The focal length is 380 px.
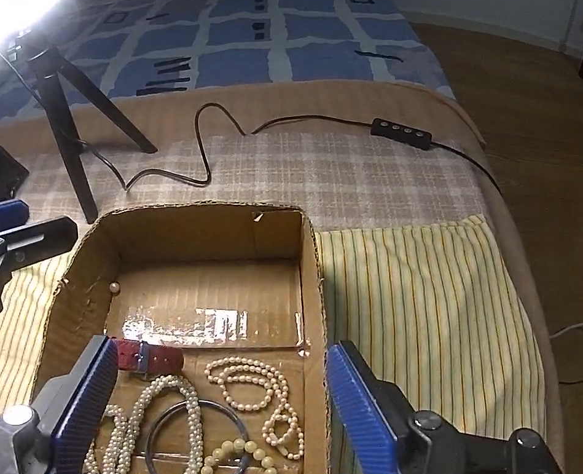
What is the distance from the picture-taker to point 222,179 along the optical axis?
37.0 centimetres

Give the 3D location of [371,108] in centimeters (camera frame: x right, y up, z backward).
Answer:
(10.3, 15.5, -43.8)

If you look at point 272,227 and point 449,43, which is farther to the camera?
point 449,43

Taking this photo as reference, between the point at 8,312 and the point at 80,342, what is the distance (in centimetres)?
11.6

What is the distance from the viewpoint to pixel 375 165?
0.377 m

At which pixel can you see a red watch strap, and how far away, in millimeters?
(148,357), 205 millimeters

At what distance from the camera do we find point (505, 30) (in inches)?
53.59

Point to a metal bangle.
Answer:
(196,447)

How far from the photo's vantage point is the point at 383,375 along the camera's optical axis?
0.819ft

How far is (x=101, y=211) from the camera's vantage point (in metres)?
0.355

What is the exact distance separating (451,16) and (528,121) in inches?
27.16

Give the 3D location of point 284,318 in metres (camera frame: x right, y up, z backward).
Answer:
(-0.004, -0.059, -0.274)

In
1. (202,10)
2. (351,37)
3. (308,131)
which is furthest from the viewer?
(202,10)

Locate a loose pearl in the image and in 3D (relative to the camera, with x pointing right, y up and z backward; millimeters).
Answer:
(113,287), at (-143, -41, -280)

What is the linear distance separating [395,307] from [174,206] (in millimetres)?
182

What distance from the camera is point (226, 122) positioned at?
425 millimetres

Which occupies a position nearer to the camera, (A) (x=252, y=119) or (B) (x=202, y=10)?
(A) (x=252, y=119)

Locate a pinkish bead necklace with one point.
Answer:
(265, 392)

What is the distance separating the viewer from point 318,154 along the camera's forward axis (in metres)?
0.386

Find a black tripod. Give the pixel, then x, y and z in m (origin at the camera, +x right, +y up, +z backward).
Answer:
(73, 127), at (-0.206, 0.108, -0.310)

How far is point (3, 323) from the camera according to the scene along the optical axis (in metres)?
0.268

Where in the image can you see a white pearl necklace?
(153, 454)

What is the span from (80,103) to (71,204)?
242 millimetres
